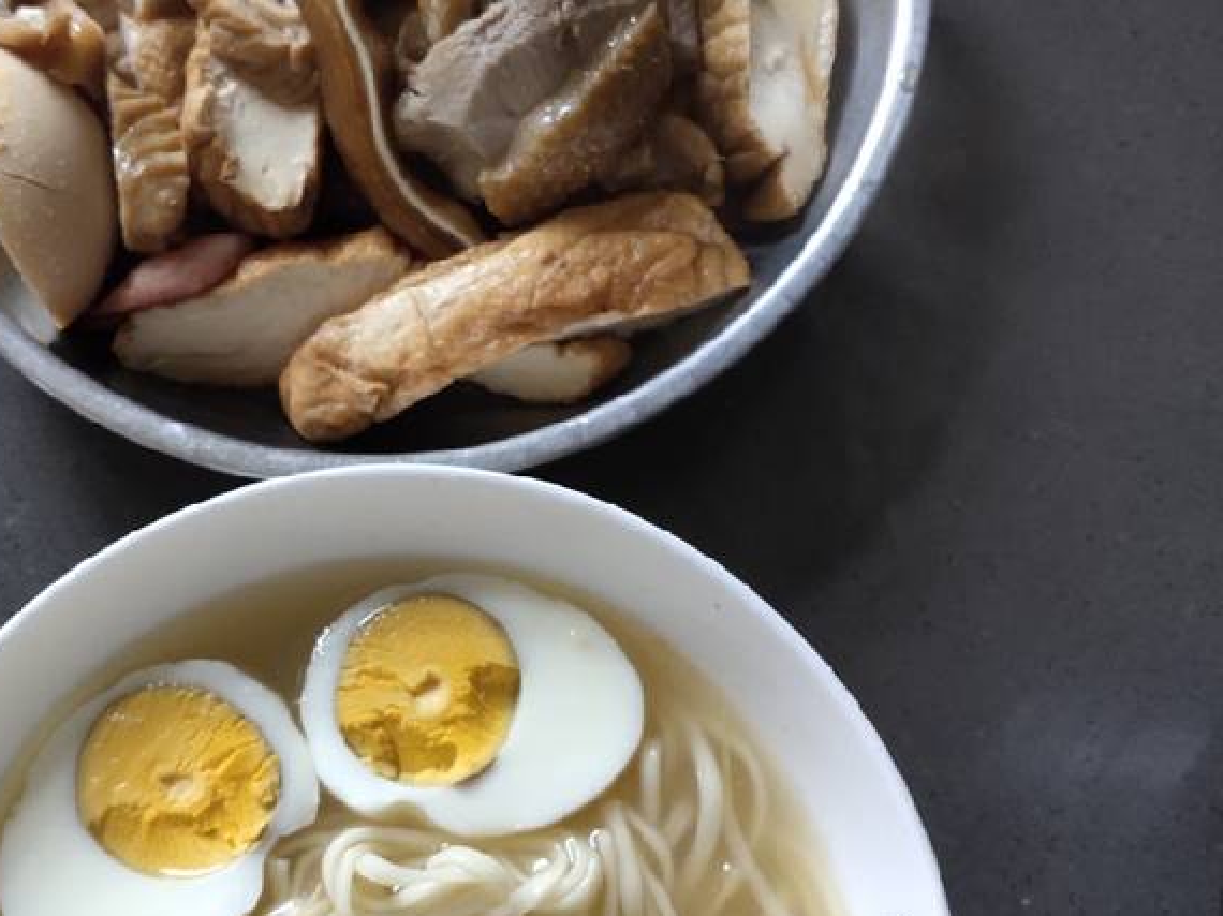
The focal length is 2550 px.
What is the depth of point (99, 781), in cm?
41.0
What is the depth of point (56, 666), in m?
0.400
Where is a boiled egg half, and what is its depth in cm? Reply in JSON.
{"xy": [468, 704], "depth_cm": 41.8}
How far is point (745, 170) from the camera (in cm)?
45.2
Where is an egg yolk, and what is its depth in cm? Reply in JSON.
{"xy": [177, 781], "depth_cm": 41.3}
